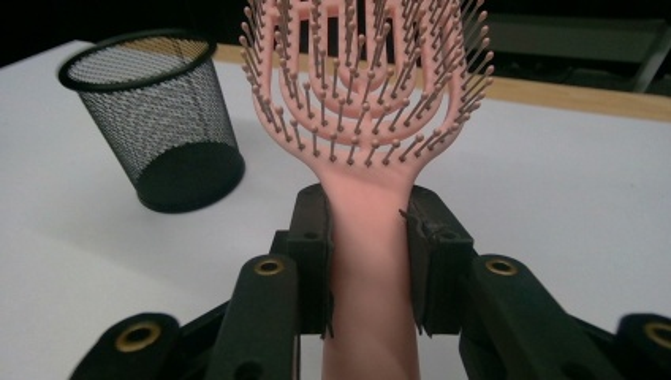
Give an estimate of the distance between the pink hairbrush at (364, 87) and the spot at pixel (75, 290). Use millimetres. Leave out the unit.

212

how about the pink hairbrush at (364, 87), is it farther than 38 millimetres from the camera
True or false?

true

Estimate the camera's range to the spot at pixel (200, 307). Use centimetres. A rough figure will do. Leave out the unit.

19

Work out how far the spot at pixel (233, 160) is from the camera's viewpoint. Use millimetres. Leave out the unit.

253

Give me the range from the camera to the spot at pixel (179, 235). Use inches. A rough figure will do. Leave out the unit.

9

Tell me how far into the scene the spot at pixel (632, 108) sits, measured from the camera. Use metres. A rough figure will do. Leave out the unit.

0.35

